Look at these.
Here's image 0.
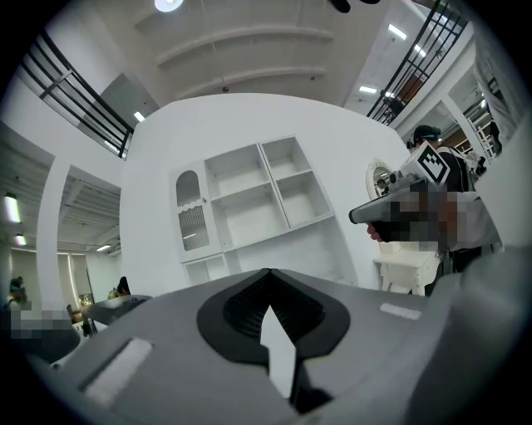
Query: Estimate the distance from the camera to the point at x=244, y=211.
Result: approx. 95.1 cm
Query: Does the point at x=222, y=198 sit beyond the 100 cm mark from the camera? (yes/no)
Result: no
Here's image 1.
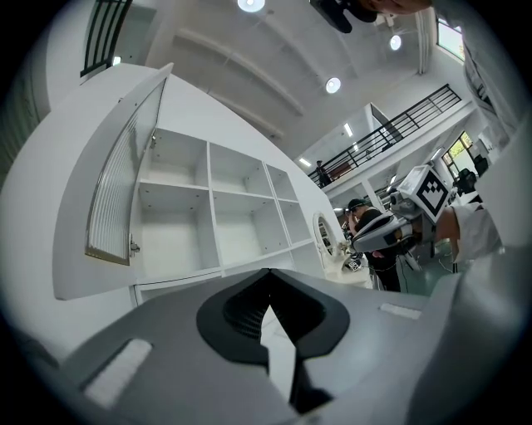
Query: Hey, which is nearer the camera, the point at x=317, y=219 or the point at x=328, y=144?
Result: the point at x=317, y=219
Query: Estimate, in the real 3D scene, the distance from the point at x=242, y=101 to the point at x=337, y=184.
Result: approx. 420.1 cm
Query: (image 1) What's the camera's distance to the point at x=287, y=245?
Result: approx. 68.0 cm
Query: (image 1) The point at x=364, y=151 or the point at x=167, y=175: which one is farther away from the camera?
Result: the point at x=364, y=151
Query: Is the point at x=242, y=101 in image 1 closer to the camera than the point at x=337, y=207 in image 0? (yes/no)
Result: no
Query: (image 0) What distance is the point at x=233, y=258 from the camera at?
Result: approx. 80.0 cm
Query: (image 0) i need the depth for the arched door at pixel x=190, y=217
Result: approx. 70.6 cm
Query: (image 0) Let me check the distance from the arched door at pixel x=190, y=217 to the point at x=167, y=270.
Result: approx. 61.5 cm
